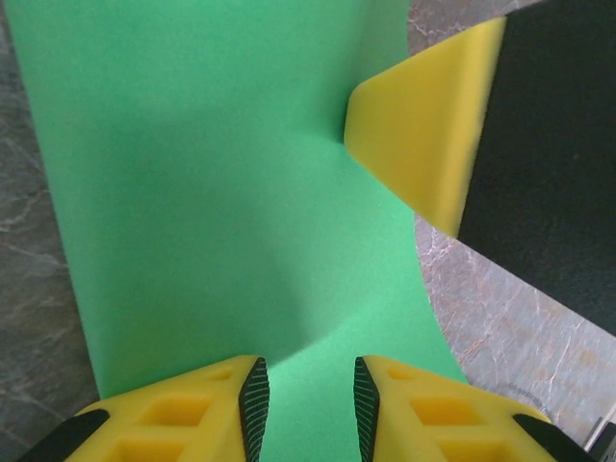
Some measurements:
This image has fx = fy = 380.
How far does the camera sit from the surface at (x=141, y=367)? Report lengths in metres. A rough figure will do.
approx. 0.07 metres
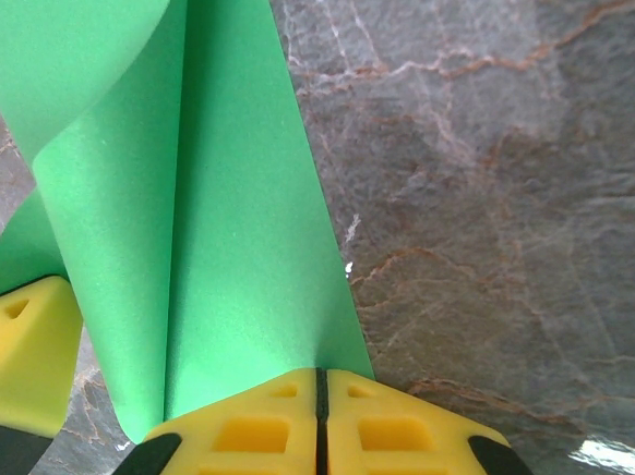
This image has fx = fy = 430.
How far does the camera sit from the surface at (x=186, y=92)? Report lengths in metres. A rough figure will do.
approx. 0.08 metres
